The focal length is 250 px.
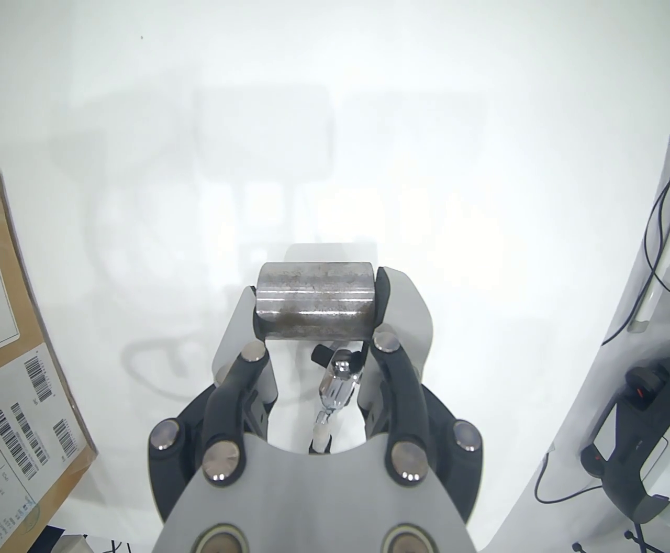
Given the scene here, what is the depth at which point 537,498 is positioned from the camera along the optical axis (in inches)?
46.78

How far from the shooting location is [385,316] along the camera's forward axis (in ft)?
0.310

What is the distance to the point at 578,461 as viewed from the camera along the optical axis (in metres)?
1.104

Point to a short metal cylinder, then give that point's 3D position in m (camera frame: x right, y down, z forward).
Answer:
(313, 301), at (-0.007, 0.012, 0.112)

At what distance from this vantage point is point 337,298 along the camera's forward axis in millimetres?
112

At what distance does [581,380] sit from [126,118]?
0.332 meters

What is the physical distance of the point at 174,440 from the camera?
0.212 ft

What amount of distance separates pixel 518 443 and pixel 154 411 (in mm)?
289

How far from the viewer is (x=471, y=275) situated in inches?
5.77

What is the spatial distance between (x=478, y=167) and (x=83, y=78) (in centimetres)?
20.2

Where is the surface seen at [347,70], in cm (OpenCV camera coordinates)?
(0.8, -9.4, 11.1)

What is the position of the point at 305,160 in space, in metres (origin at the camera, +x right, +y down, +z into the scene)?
(-0.012, -0.057, 0.125)

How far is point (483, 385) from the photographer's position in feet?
0.577

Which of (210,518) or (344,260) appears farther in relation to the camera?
(344,260)

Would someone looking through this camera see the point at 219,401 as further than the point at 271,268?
No

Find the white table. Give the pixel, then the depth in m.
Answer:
(335, 130), 0.120 m

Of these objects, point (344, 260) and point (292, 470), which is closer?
point (292, 470)

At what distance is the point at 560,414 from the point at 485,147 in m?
0.212

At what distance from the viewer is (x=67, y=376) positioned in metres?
0.175
